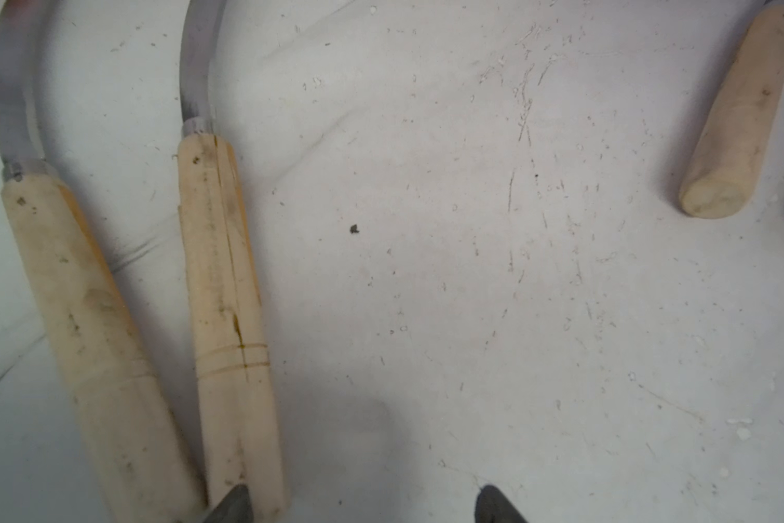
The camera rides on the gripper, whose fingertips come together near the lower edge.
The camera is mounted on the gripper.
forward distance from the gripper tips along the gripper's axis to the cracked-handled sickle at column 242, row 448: 0.6 inches
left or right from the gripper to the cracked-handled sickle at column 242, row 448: left
